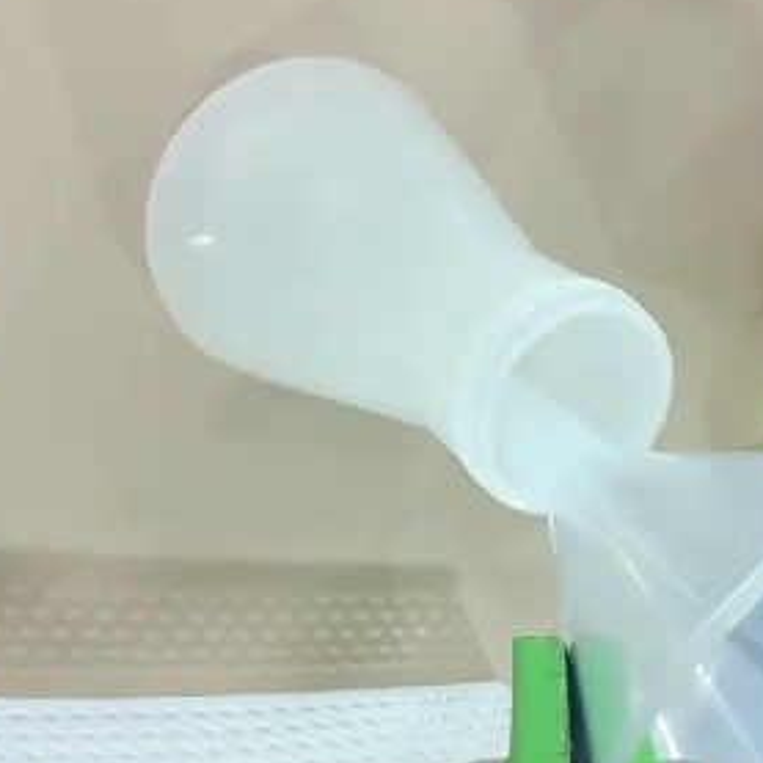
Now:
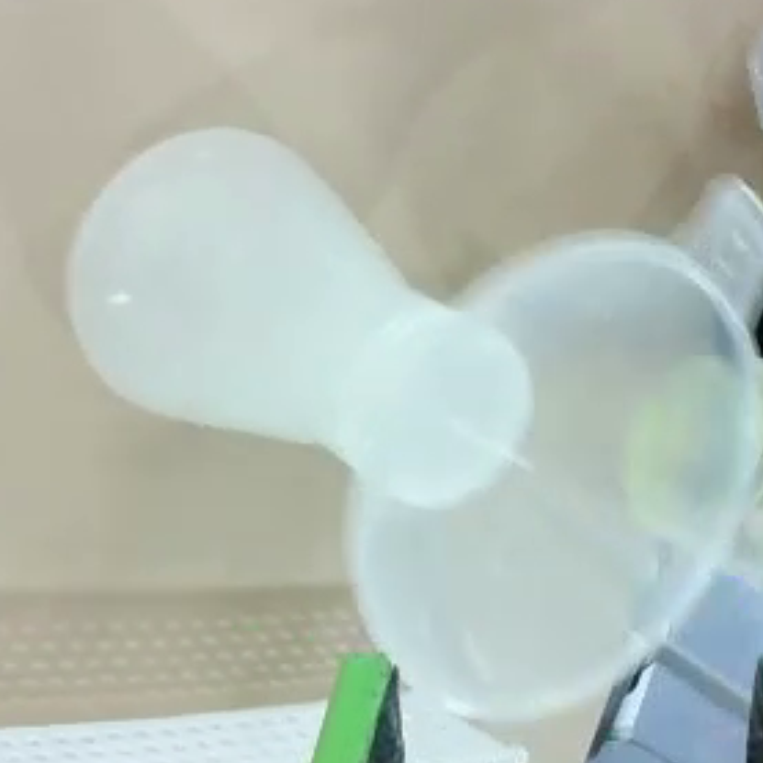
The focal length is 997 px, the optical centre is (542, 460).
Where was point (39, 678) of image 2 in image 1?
[90, 648]
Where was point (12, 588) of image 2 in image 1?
[64, 551]
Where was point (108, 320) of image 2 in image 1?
[185, 266]
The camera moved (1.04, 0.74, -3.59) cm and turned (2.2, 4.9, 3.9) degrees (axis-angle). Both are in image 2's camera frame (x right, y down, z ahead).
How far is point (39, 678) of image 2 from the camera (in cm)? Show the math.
Match in image 1: (90, 648)
Lens distortion: too large to triangulate
Depth by eye: about 35.8 cm
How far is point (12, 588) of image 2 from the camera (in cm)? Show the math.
Match in image 1: (64, 551)
Lens distortion: too large to triangulate
Depth by eye: about 33.9 cm
